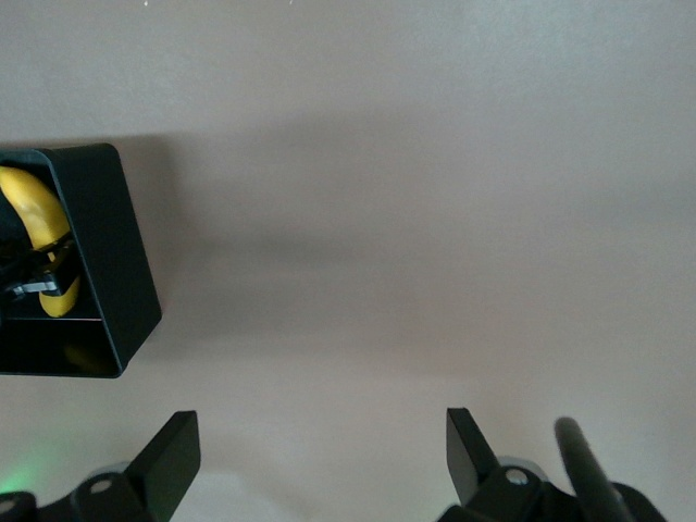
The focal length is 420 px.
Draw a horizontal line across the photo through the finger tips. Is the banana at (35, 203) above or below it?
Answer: above
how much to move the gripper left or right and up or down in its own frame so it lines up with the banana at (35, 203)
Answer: 29.4 centimetres to the left and 8.8 centimetres up
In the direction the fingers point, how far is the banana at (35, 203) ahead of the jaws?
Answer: 25.7 centimetres
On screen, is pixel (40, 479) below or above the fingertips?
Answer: below
